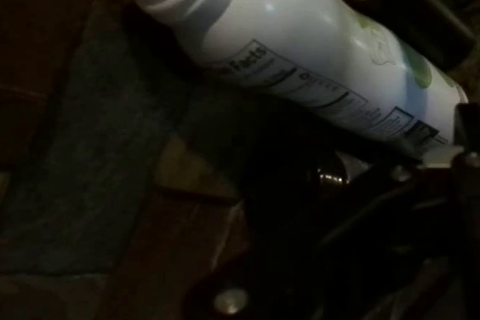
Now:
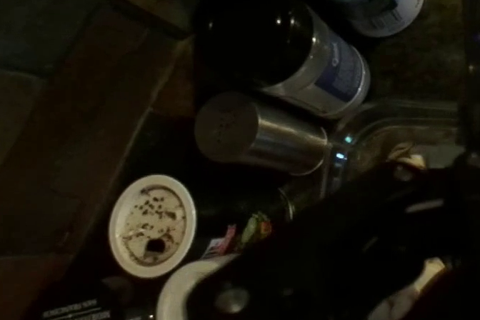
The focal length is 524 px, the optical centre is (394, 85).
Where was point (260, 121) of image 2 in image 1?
hidden
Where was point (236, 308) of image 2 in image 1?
on the gripper
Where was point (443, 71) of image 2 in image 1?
out of view
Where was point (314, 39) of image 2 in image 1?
hidden
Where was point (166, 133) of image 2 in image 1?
hidden
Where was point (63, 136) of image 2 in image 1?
[130, 319]
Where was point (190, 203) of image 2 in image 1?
out of view
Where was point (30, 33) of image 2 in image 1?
[87, 239]
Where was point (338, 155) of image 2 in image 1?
hidden
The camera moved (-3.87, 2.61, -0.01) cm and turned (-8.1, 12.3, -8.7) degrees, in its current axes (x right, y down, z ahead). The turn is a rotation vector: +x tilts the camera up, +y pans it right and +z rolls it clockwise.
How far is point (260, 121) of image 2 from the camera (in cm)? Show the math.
In image 1: hidden, so can't triangulate
Estimated depth: about 22.9 cm
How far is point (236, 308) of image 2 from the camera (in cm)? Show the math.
In image 1: it moves with the camera, so can't triangulate
Estimated depth: about 8.2 cm
